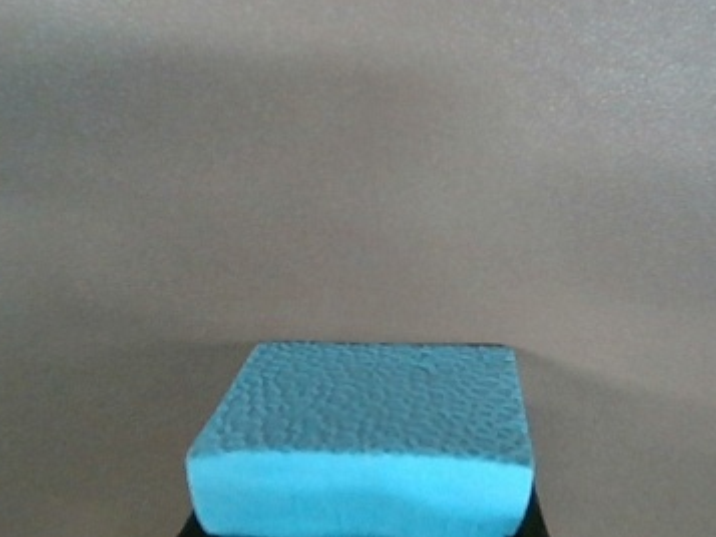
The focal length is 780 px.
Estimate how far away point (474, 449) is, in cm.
12.9
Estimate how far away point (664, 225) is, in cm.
17.6
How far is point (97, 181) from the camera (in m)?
0.17
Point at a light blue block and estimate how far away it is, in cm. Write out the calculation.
Pixel: (364, 473)
Endpoints: (201, 518), (520, 518)
Size in the image = 520 - 201 = 319 px
True size: about 5.2 cm
Distance = focal length * true size / size in the image = 780 * 5.2 / 319 = 12.7 cm
